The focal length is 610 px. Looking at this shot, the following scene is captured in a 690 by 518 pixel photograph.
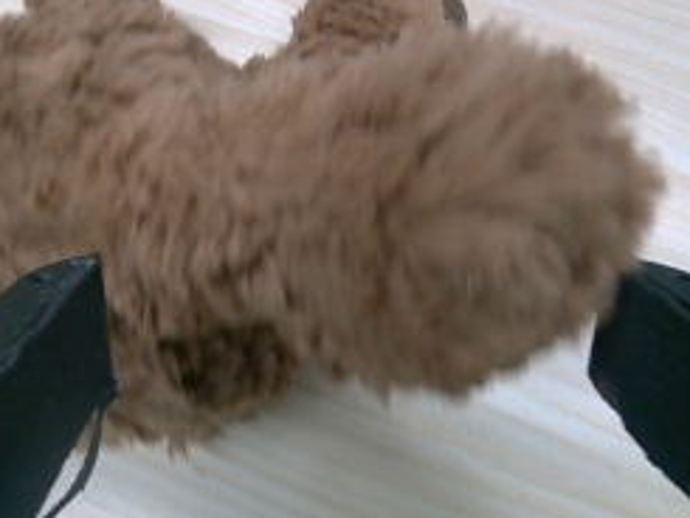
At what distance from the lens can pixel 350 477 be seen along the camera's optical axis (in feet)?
0.702

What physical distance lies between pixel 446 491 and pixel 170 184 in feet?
0.474

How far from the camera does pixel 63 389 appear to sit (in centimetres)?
7.8

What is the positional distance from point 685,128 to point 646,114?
1.6 cm

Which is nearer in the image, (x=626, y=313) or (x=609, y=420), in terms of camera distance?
(x=626, y=313)

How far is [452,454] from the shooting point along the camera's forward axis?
0.712 feet

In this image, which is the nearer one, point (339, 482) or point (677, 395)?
point (677, 395)

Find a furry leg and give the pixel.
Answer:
(432,190)

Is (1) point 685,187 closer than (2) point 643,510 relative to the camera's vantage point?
No

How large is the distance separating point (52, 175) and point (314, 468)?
133 mm

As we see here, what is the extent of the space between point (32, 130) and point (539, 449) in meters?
0.188

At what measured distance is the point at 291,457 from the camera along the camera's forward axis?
0.216 meters

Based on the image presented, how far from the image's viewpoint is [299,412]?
0.725 feet

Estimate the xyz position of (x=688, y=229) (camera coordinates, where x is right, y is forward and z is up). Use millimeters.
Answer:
(133, 247, 12)

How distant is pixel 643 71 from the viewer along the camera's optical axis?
0.898 ft

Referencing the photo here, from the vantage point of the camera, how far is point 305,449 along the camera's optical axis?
0.217 m

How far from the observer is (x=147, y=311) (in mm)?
137

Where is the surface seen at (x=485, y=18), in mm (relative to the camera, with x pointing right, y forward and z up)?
(64, 284, 111)
